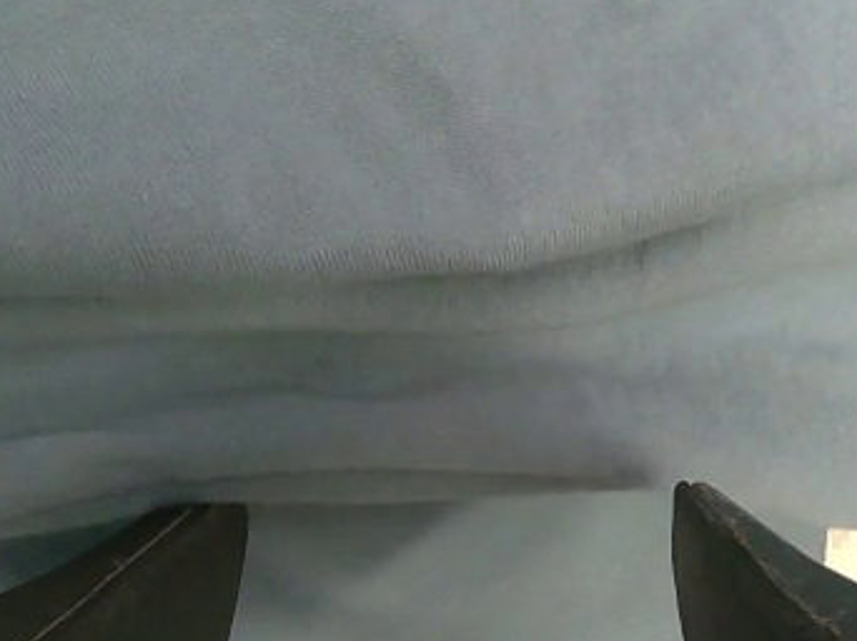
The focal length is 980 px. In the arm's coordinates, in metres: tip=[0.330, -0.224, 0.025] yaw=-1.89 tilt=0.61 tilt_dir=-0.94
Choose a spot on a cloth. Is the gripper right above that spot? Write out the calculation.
Cloth: at (322, 118)
Spot straight below the gripper: (437, 477)
Error right in the image ≈ -0.017 m
Error up in the image ≈ 0.059 m
Image right, in the arm's axes = (cos(yaw), sin(yaw)) = (cos(-1.89), sin(-1.89)) = (-0.314, -0.949)
Image up, in the arm's axes = (-sin(yaw), cos(yaw)) = (0.949, -0.314)
Move = error right * image right + error up * image up = -0.017 * (-0.314, -0.949) + 0.059 * (0.949, -0.314) = (0.061, -0.002) m
New position = tip + move = (0.330, -0.224) + (0.061, -0.002) = (0.391, -0.226) m
Length of the move = sqrt(0.061^2 + (-0.002)^2) = 0.061 m
Lined up (within 0.02 m)? 0.061 >= 0.02, so no
